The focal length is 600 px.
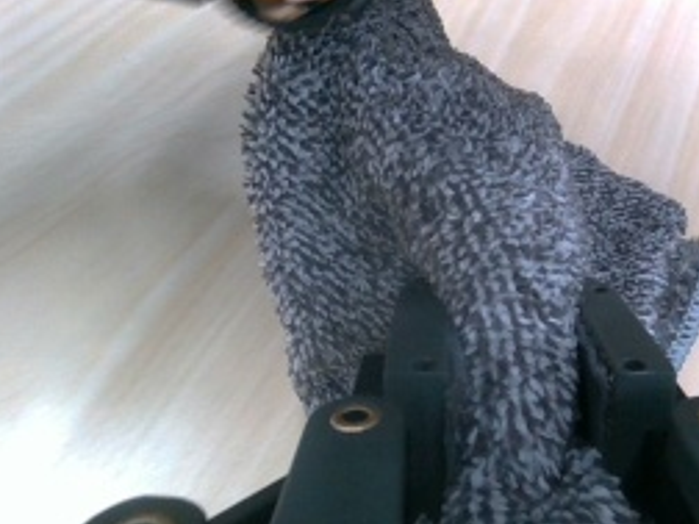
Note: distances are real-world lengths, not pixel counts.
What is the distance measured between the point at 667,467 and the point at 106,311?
13.2 cm

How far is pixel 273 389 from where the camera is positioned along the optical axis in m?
0.154

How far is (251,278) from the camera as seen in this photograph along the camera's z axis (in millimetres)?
167

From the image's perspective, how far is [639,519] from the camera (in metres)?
0.066

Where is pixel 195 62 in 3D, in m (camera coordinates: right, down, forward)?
(-0.046, -0.061, 0.195)

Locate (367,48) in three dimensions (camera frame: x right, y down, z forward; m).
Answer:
(0.004, -0.043, 0.122)

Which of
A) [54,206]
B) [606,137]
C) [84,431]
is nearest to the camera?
[84,431]

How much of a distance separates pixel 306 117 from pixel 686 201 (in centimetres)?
17.1

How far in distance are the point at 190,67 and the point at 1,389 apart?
0.341 ft

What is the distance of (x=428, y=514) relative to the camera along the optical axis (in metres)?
0.071

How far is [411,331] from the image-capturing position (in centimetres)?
8.0

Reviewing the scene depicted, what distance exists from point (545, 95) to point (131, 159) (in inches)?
5.78

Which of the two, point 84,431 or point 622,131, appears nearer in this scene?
point 84,431

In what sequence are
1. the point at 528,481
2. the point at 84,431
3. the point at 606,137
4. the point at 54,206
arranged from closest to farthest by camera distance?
the point at 528,481 → the point at 84,431 → the point at 54,206 → the point at 606,137

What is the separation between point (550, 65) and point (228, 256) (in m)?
0.151

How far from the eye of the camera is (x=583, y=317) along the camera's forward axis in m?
0.080

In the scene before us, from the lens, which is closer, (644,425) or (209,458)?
(644,425)

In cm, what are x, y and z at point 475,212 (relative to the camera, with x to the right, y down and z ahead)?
(1.9, -0.8, 9.0)

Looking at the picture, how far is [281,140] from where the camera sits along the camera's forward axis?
0.118m

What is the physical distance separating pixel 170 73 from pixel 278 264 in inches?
4.20

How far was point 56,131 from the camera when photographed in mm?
174

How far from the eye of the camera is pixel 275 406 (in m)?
0.153
